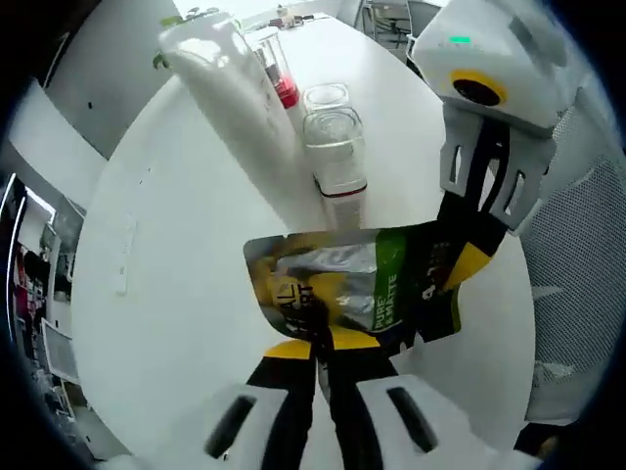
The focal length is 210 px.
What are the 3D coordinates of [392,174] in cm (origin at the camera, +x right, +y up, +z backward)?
(8.1, 6.5, -20.6)

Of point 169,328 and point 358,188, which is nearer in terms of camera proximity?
point 358,188

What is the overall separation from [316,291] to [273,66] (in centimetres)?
12.2

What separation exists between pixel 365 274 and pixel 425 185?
0.150 m

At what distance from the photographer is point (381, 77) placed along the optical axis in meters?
0.288

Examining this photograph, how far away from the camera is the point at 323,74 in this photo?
0.319 m

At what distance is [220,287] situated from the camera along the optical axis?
0.638ft

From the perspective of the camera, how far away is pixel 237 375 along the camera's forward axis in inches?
6.18

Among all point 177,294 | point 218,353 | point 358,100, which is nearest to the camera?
point 218,353

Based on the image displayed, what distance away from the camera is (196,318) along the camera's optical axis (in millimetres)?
186

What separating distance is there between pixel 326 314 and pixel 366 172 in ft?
0.531

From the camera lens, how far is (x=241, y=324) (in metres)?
0.176

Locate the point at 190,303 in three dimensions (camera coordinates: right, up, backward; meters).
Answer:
(-0.145, -0.077, -0.194)

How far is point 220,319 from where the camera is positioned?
0.181 m

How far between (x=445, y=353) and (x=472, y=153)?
160 millimetres

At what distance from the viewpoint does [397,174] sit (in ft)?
0.673

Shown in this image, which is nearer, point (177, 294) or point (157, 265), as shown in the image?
point (177, 294)

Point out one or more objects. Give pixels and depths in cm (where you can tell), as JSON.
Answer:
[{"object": "flat foil pouch", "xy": [361, 284], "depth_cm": 10.2}, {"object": "white table", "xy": [176, 284], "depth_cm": 20.6}, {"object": "mesh chair", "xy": [577, 264]}, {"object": "red-capped bottle", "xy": [286, 90], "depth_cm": 9.4}, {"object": "tube", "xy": [230, 93], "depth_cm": 4.0}]
